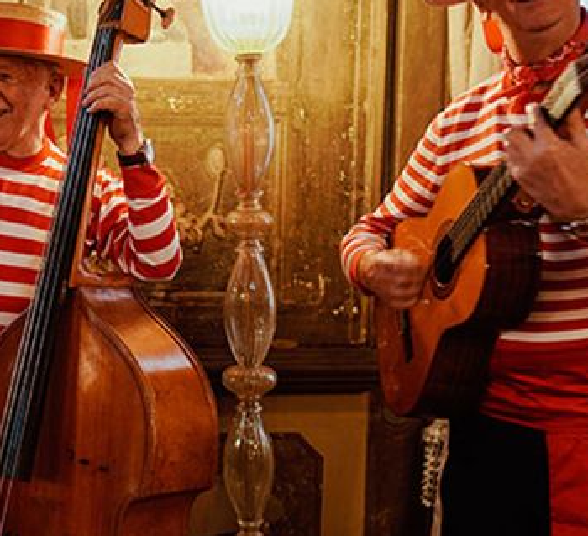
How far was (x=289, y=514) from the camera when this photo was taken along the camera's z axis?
3.25m

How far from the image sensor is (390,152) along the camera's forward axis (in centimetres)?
323

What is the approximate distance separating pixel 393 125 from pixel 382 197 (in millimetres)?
165

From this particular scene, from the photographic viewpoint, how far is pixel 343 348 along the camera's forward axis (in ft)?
10.6

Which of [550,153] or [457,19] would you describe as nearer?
[550,153]

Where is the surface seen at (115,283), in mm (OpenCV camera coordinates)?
(-288, 24, 2229)

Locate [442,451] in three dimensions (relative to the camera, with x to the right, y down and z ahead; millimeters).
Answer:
(338, 416, 3141)

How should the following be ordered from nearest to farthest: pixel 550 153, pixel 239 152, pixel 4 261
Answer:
pixel 550 153
pixel 4 261
pixel 239 152

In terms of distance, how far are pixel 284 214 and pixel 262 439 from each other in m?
0.57

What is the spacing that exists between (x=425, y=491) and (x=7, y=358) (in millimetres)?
1280

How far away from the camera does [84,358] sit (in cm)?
211

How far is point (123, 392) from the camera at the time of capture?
207 cm

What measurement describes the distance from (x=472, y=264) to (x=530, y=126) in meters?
0.28

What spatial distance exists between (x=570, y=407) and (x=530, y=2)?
0.63 metres

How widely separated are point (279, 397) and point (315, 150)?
0.57m

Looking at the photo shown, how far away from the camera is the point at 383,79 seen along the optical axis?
321 cm

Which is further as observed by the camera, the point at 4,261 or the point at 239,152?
the point at 239,152

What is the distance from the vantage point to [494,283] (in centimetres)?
208

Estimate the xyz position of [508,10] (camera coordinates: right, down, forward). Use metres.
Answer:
(0.34, -0.40, 2.25)

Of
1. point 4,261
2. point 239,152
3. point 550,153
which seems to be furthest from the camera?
point 239,152

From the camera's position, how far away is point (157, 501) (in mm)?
2072

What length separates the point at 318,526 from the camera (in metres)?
3.27

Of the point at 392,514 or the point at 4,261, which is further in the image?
the point at 392,514
